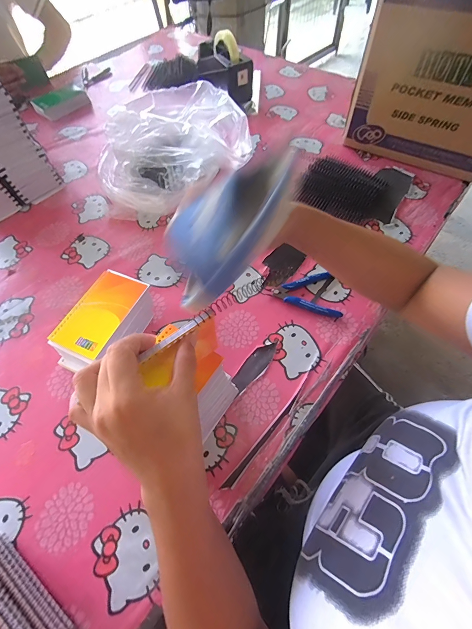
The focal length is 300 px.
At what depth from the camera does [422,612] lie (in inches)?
6.09

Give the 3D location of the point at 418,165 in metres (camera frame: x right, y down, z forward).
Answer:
(0.402, -0.329, 0.652)

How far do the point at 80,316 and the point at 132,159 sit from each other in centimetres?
34.6

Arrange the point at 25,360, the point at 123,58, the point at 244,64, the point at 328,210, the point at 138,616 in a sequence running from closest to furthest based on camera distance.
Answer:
1. the point at 138,616
2. the point at 25,360
3. the point at 328,210
4. the point at 244,64
5. the point at 123,58

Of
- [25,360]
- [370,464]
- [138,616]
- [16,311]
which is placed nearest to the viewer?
[370,464]

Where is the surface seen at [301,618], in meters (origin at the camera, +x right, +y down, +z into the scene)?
(0.044, 0.204, 0.199)

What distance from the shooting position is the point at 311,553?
0.750ft

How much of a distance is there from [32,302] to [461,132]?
84.9cm

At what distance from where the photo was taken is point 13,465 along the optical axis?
37.7 cm

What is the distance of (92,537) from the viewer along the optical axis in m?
0.338

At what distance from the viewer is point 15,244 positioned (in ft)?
1.888

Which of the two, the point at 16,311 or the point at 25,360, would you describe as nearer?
the point at 25,360

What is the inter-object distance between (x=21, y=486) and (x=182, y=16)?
242.0 cm

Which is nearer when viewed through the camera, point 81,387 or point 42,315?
point 81,387

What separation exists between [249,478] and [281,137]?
740 mm

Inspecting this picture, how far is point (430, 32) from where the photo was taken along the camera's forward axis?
490 millimetres

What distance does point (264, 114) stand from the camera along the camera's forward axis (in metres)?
0.800

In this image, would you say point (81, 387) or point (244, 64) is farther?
point (244, 64)

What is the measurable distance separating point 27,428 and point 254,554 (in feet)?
1.184

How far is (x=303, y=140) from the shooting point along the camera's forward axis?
724mm

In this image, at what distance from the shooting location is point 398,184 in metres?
0.626

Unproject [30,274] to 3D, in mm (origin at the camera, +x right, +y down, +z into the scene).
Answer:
(-374, -73, 538)

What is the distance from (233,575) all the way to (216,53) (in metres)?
1.085
